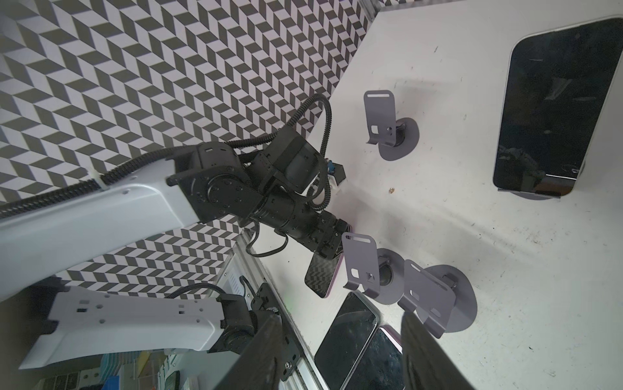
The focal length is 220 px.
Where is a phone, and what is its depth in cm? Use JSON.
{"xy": [353, 325], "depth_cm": 36.1}
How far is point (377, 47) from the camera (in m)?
0.547
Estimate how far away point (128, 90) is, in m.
0.405
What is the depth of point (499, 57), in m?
0.357
